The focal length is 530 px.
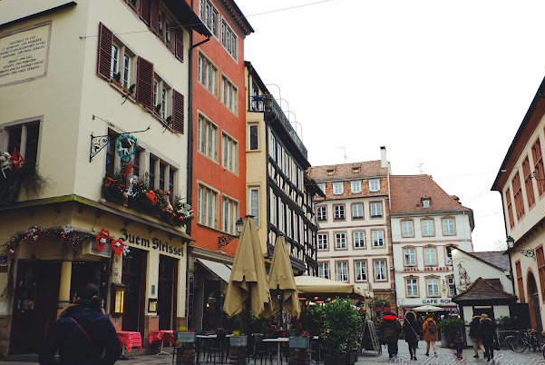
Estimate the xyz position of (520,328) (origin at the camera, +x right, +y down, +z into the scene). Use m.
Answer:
(11.27, 6.63, 24.18)

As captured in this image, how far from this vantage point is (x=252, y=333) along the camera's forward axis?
15.0 metres

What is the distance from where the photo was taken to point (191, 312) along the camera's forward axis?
61.5 feet

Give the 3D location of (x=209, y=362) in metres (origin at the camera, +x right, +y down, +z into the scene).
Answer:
(-1.57, 4.52, 13.26)

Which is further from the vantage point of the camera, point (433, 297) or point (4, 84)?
point (433, 297)

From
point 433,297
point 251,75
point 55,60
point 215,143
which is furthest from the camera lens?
point 433,297

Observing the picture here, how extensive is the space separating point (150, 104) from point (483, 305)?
18010mm

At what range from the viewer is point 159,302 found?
16.6m

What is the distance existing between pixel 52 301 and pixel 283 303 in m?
6.13

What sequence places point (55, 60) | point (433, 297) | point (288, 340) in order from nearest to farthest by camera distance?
point (288, 340) < point (55, 60) < point (433, 297)

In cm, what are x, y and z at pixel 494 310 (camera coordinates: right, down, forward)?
(1049, 602, 2507)

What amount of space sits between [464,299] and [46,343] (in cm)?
2313

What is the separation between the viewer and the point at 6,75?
1452 cm

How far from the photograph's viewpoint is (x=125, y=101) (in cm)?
1527

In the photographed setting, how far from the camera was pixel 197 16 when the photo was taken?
1916 cm

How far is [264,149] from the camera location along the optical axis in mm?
24521

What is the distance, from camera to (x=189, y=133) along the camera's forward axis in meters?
19.3

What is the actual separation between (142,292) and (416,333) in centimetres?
857

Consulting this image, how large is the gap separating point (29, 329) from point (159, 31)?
10451 millimetres

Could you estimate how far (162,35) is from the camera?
18.4 meters

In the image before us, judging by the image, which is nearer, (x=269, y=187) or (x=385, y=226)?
(x=269, y=187)

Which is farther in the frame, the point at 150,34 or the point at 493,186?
the point at 493,186

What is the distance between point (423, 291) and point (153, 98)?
4209cm
